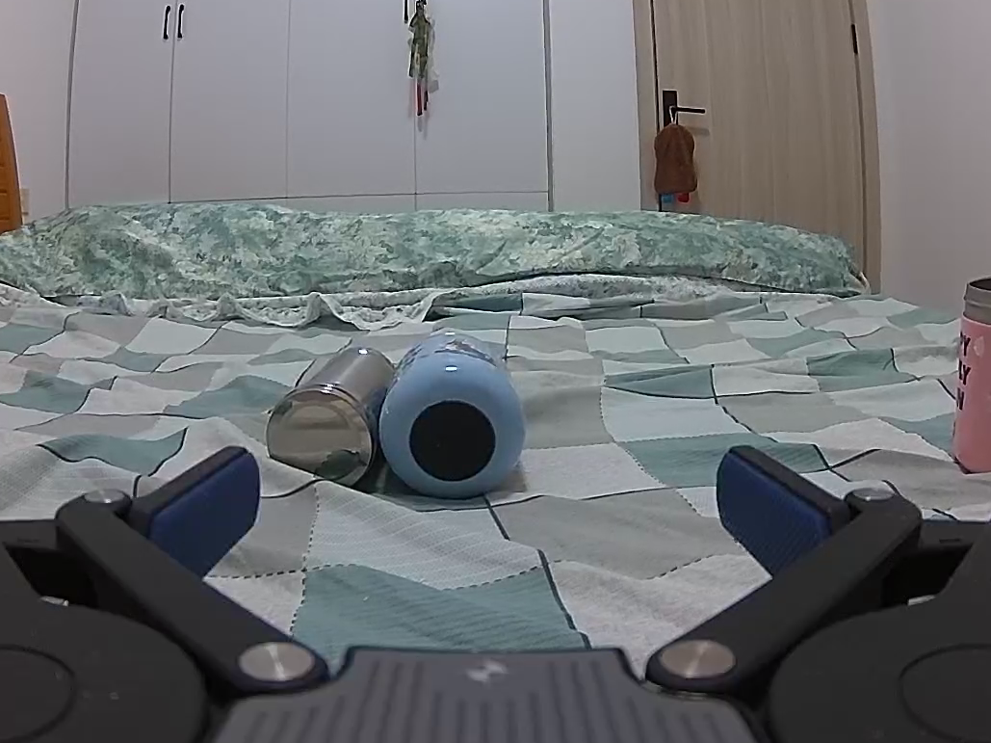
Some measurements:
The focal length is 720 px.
In the real world, how wide is the blue cup at (453, 428)?
7.8cm

How far back from the lens is the steel cup at (330, 430)?
38.2cm

Compute the depth of the blue cup at (453, 428) in camera coordinates.
37.3cm

